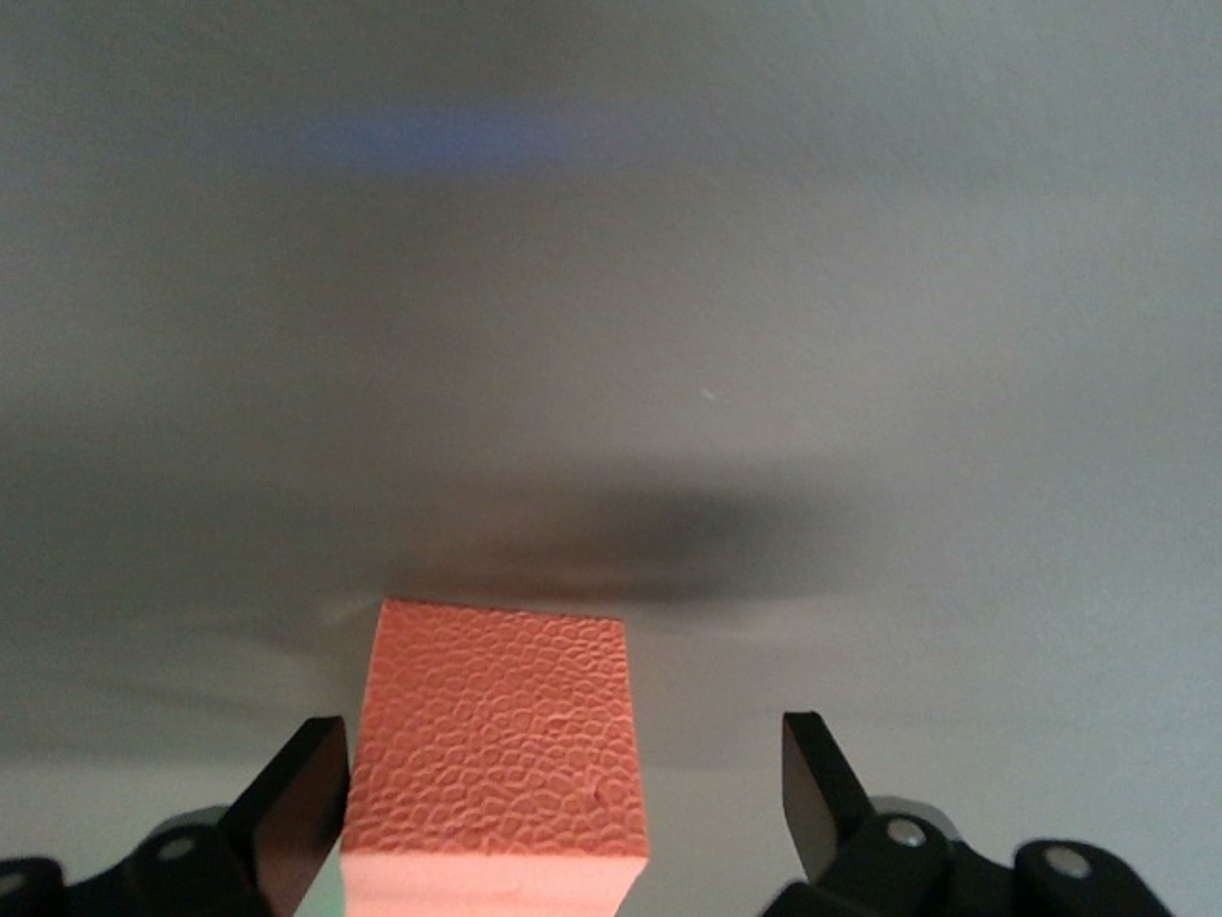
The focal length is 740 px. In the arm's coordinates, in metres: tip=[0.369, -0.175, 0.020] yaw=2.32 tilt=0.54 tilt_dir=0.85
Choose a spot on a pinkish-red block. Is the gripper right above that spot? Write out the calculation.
Pinkish-red block: at (499, 803)
Where the gripper would land: (567, 730)
Offset right in the picture ≈ -0.013 m
Offset up in the picture ≈ 0.014 m (measured parallel to the ground, though from here the point appears below the landing spot)
Picture right, in the arm's axes = (cos(yaw), sin(yaw)) = (cos(2.32), sin(2.32)) = (-0.681, 0.732)
Picture up, in the arm's axes = (-sin(yaw), cos(yaw)) = (-0.732, -0.681)
Move = offset right × picture right + offset up × picture up = -0.013 × (-0.681, 0.732) + 0.014 × (-0.732, -0.681) = (-0.001, -0.019) m
New position = tip + move = (0.369, -0.175) + (-0.001, -0.019) = (0.368, -0.194) m
Distance to move = √((-0.001)² + (-0.019)²) = 0.019 m
Lined up (within 0.02 m)? 0.019 < 0.02, so yes
